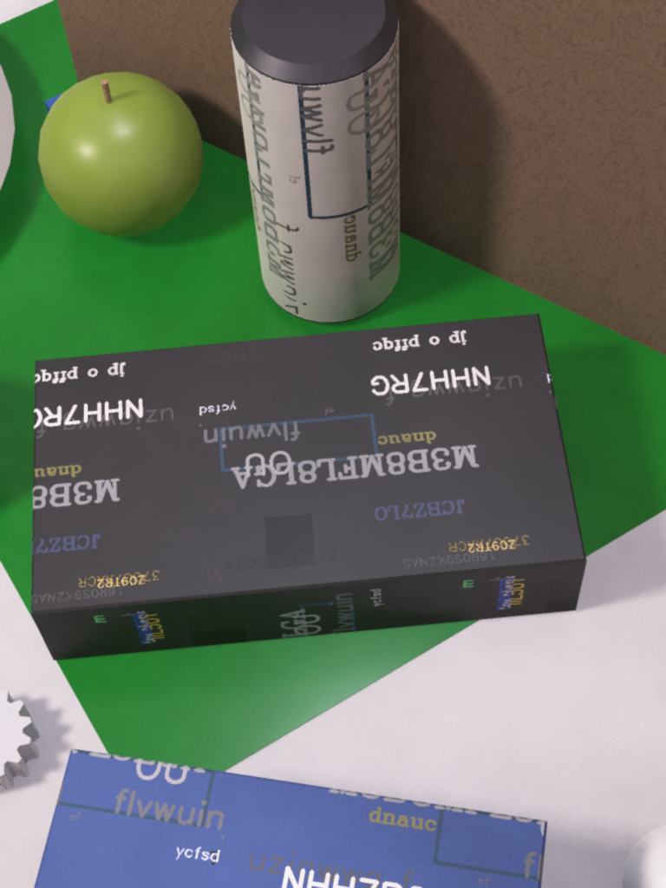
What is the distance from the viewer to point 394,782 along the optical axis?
49.2cm

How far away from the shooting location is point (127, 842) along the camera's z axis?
0.42 meters

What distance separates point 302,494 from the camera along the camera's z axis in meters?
0.50

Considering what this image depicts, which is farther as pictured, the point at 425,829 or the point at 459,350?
the point at 459,350

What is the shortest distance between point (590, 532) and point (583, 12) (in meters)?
0.18

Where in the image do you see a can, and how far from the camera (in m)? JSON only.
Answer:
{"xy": [322, 150], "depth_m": 0.497}

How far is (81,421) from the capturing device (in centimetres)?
52.1

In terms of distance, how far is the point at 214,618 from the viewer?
500 millimetres

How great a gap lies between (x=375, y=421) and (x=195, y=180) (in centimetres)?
13.6

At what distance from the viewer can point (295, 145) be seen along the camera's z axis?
497 millimetres

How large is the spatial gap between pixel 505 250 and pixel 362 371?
0.09m

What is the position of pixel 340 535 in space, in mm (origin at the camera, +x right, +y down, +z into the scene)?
(2, 29, 495)

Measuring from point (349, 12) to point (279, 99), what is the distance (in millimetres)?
35

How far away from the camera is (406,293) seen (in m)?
0.59

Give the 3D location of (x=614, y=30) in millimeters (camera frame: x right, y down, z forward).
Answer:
(84, -124, 461)

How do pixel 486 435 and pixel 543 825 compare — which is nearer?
pixel 543 825

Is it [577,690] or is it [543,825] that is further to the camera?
[577,690]

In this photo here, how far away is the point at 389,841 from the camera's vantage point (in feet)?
1.37
